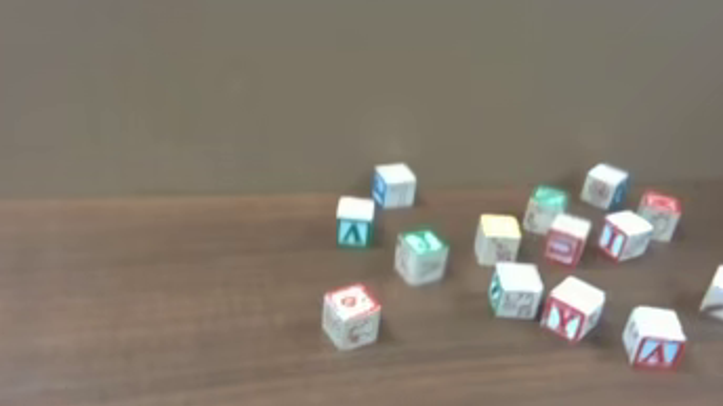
Q1. Find how much deeper the spot at (503, 192) is than the spot at (286, 59) in this image. Roughly is fine. Don't use digits.
A1. ten centimetres

Q2. Guess how far the spot at (631, 224) is from the lens. Roughly is fine. Don't use digits.
A2. sixty centimetres

Q3. Where along the depth axis is the spot at (419, 91), counting from the camera? Roughly is fine. Don't use digits.
A3. sixty-three centimetres

Q4. At what distance from the camera does the spot at (209, 156) appear? Roughly is fine. Don't use digits.
A4. sixty-two centimetres

Q5. distance the spot at (209, 156) and the spot at (621, 194)
Roughly is fine. Don't use digits.
A5. forty centimetres

